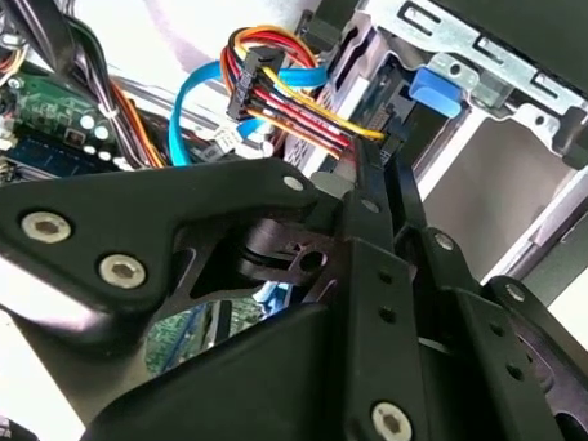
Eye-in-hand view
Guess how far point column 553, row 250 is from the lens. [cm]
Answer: 17.4 cm
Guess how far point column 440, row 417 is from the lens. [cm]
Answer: 7.8 cm
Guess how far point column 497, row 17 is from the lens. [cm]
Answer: 13.2 cm
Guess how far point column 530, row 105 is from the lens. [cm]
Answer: 15.9 cm
